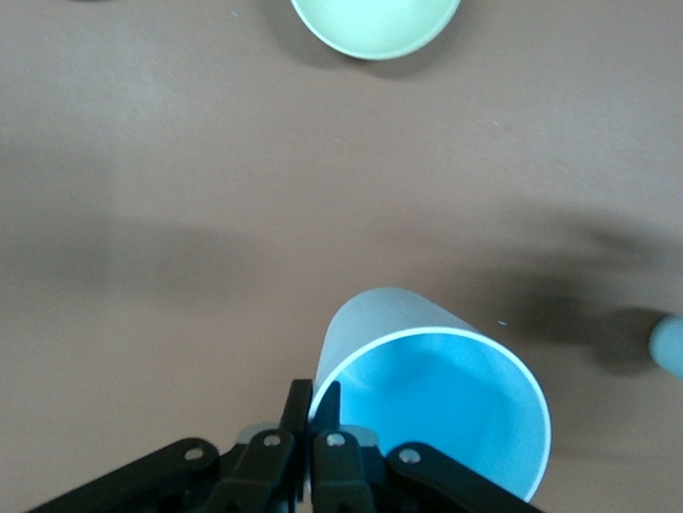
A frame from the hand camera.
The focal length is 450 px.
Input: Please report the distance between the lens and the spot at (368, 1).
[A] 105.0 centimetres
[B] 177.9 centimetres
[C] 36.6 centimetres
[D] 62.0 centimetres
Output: [C] 36.6 centimetres
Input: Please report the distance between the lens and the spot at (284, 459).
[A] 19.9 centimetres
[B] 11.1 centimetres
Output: [B] 11.1 centimetres
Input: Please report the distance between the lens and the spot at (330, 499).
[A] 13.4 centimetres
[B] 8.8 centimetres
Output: [B] 8.8 centimetres
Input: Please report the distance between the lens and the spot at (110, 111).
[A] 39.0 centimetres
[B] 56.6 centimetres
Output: [A] 39.0 centimetres
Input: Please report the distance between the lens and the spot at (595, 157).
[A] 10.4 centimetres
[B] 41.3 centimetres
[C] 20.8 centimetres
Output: [B] 41.3 centimetres
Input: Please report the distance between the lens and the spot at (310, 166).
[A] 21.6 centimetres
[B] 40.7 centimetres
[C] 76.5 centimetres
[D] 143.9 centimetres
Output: [B] 40.7 centimetres
